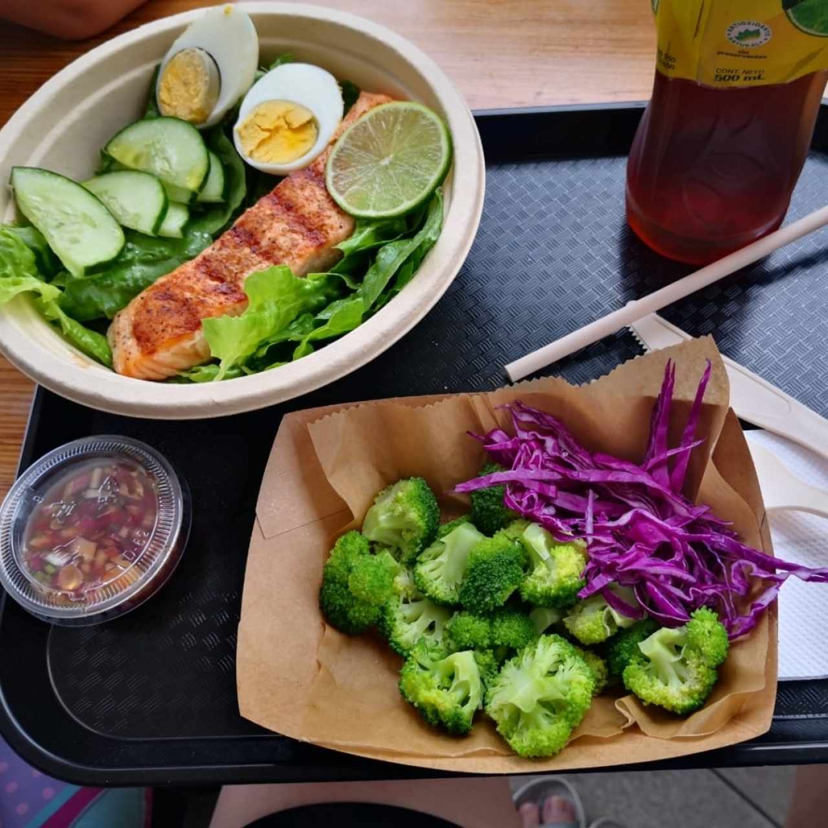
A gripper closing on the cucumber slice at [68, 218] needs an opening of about 24 mm.
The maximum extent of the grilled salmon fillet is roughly 144 mm.
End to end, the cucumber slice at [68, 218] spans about 51 mm.
